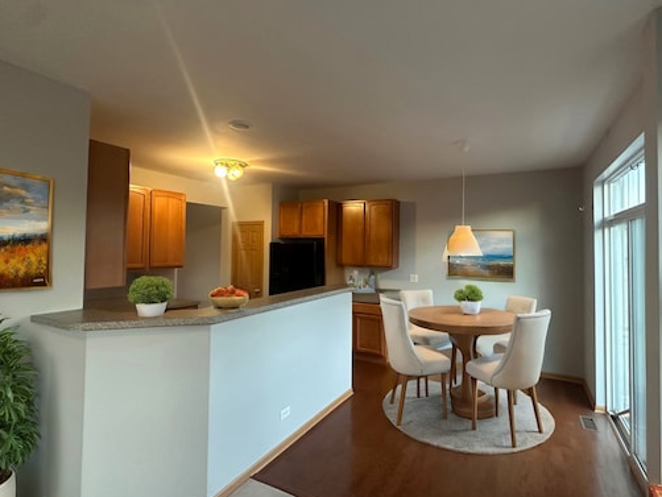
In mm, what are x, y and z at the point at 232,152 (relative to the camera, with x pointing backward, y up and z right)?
(-3579, 1008, -1002)

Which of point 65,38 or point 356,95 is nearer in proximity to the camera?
point 65,38

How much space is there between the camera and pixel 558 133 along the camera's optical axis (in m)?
2.79

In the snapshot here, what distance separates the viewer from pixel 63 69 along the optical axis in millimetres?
2046

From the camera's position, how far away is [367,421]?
3.08 meters

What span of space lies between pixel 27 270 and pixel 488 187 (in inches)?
181

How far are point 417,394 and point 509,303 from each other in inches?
59.8

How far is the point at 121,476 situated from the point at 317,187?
4.41 metres

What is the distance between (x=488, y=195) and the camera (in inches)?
173

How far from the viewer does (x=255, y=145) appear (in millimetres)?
3330

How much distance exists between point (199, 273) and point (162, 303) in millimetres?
4023

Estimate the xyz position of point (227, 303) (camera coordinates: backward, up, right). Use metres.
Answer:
(-2.31, -0.36, -0.68)

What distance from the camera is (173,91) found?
225 cm

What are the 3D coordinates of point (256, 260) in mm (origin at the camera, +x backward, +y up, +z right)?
(-5415, -177, -1140)

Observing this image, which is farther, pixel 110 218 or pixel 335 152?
pixel 335 152

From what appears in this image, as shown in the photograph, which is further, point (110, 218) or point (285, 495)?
point (110, 218)

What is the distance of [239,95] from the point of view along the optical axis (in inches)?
89.5

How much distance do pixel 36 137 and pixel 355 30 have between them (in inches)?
77.7

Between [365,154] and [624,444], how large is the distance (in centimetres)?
336

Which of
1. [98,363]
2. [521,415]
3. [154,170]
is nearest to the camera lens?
[98,363]

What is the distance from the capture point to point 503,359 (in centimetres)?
265

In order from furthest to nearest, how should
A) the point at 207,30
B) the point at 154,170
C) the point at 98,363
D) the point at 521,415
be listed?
the point at 154,170 → the point at 521,415 → the point at 98,363 → the point at 207,30

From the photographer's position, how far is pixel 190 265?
20.0 ft
